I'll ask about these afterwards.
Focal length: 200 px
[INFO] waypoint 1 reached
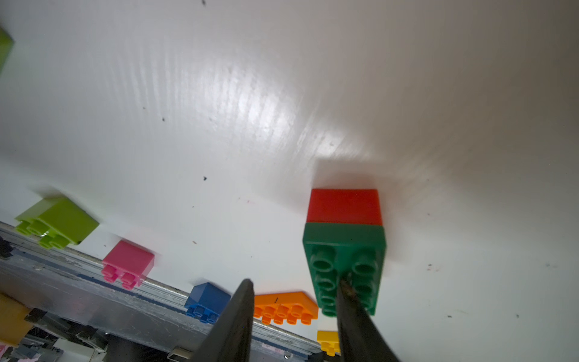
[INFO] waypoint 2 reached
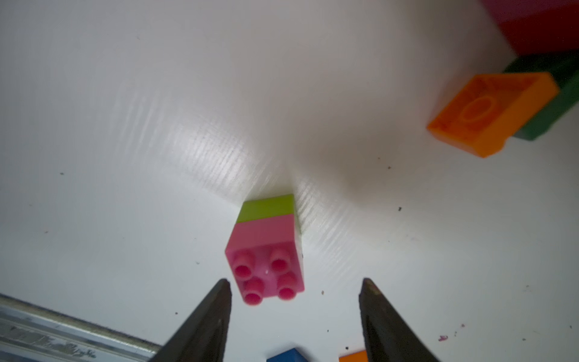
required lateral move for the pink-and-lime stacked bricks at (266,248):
left
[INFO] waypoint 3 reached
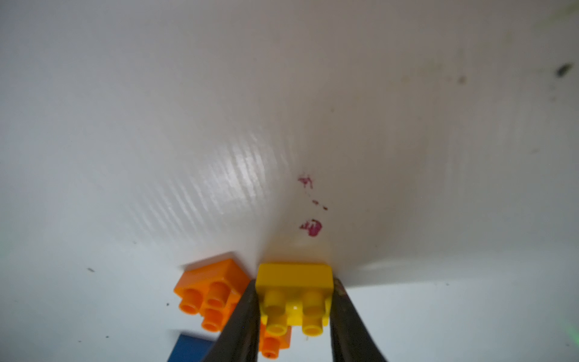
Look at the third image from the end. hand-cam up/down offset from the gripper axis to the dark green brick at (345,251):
up by 0.03 m
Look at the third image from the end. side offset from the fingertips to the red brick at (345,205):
right by 0.02 m
